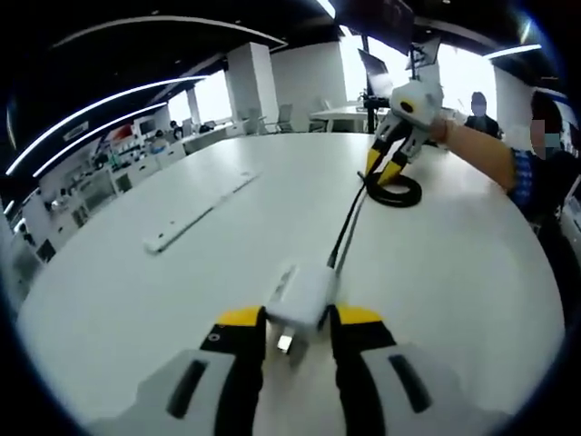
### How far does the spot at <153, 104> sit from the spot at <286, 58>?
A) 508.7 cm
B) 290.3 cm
A

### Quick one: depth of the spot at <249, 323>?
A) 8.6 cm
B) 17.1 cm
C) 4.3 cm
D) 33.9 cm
A

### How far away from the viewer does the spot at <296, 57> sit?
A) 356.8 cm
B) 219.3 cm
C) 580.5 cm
A

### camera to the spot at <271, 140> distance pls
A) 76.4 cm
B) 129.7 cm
A

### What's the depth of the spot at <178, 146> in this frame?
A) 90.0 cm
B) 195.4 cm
B

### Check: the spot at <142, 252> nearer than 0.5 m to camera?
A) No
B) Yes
B

